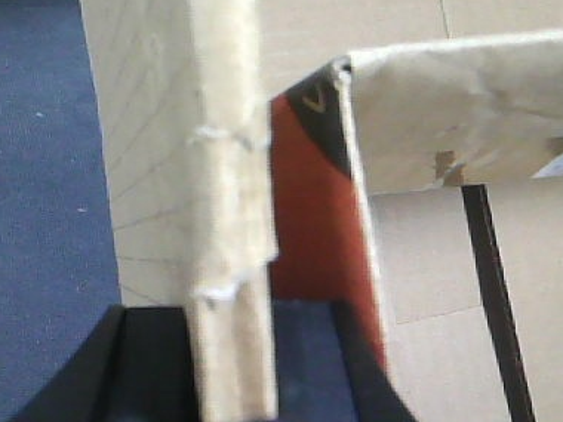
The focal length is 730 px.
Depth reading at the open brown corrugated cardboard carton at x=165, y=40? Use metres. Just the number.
0.092
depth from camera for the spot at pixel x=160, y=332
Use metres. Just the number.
0.092
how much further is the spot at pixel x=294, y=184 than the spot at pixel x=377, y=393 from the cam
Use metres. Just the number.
0.064
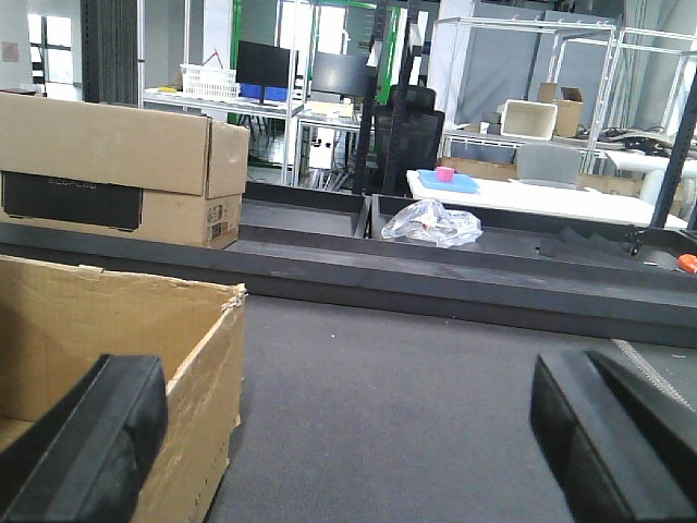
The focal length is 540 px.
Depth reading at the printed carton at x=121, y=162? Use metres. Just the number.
0.897
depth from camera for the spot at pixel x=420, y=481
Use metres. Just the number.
0.551
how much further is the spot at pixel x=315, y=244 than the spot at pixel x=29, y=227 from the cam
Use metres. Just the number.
0.276
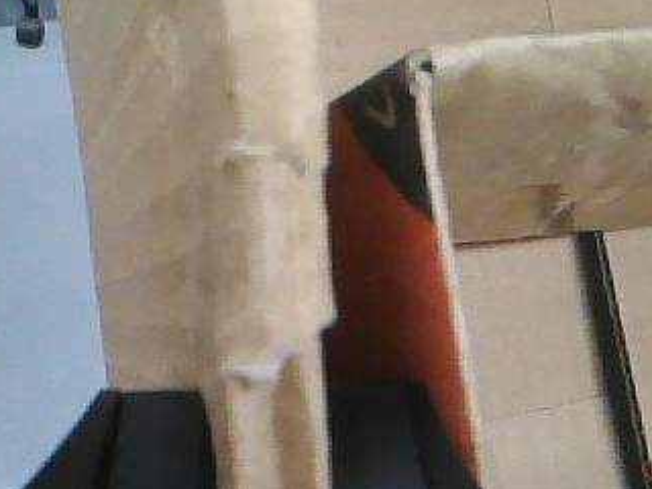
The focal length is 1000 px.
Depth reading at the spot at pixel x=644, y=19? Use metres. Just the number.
0.344
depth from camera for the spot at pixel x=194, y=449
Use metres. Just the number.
0.093
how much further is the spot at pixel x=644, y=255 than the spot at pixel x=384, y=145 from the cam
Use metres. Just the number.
0.170
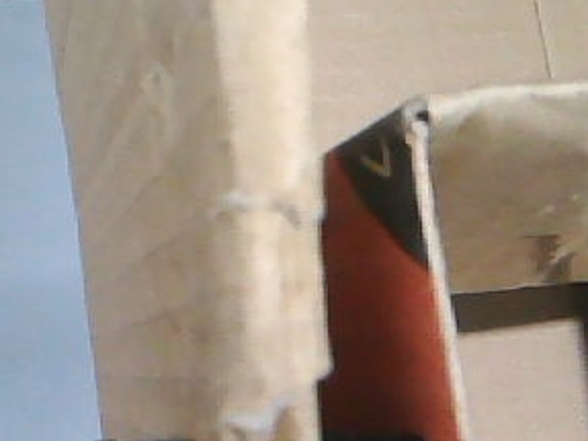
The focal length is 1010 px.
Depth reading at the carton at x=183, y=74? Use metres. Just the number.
0.101
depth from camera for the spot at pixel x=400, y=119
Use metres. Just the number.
0.173
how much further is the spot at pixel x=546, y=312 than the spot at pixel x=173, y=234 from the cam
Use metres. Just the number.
0.202
